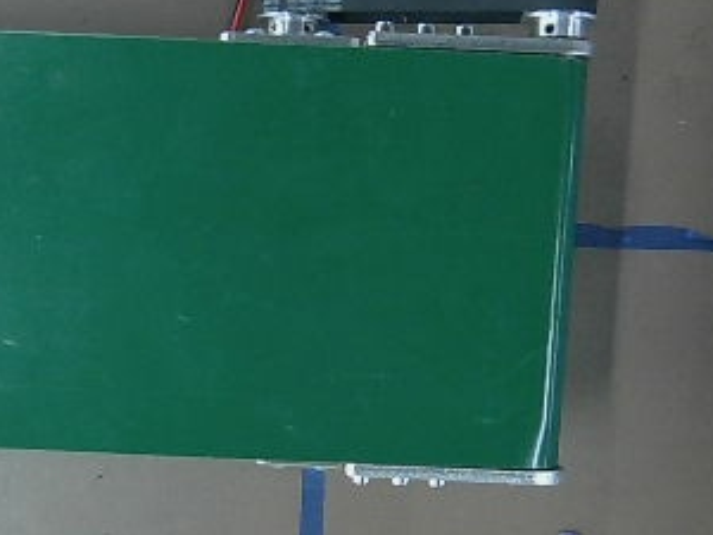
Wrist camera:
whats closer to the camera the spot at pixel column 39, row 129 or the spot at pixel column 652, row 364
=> spot at pixel column 39, row 129
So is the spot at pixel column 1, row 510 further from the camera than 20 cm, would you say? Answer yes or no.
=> yes
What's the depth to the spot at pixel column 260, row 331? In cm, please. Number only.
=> 39.8
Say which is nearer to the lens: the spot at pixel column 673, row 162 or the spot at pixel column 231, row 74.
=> spot at pixel column 231, row 74
